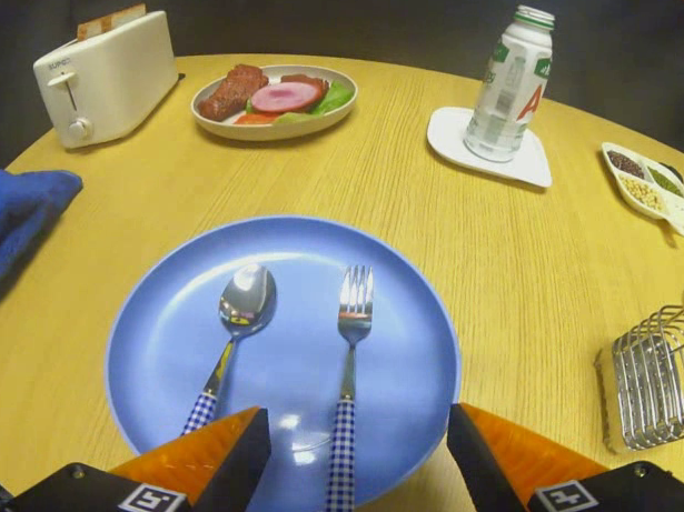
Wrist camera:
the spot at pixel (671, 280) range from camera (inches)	10.0
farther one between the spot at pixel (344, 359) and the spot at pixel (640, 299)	spot at pixel (640, 299)
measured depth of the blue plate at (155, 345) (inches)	7.7
